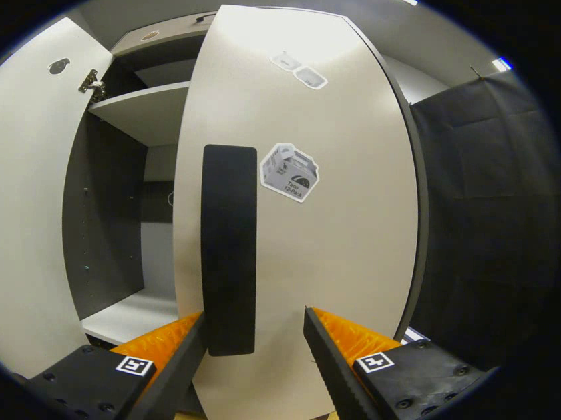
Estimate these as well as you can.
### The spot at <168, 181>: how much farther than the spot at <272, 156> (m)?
0.306 metres

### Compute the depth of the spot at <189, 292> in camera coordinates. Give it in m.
0.134 metres

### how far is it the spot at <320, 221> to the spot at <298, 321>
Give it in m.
0.095 metres

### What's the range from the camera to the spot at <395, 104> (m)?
0.189 metres

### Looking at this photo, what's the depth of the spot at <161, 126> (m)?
0.365 metres

